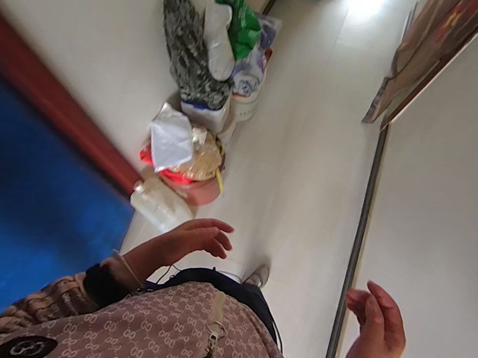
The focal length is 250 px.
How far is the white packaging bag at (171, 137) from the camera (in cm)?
105.7
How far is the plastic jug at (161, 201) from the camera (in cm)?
113.0
